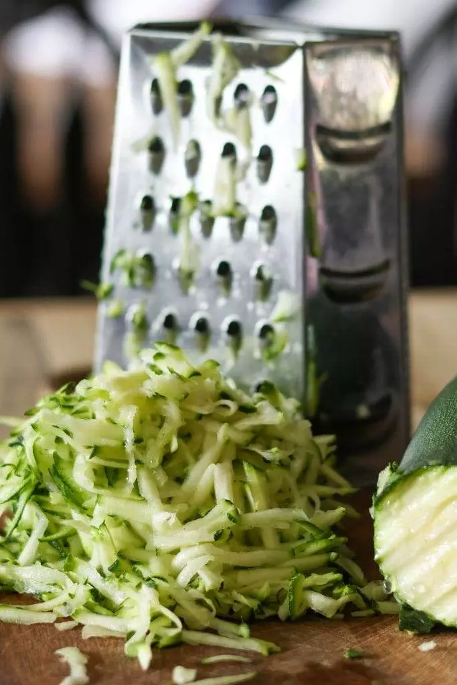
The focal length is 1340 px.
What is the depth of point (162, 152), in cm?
57.9
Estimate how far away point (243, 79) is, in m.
0.562
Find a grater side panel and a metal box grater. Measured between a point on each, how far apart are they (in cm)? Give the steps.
Grater side panel: pixel (357, 249), depth ≈ 57.6 cm
Metal box grater: pixel (280, 225), depth ≈ 56.8 cm
Gap across the image ≈ 3.5 cm
Depth gap = 57.6 - 56.8 = 0.8 cm
Distance = sqrt(gap across the image^2 + depth gap^2) = sqrt(3.5^2 + 0.8^2) = 3.6 cm
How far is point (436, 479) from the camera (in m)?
0.449
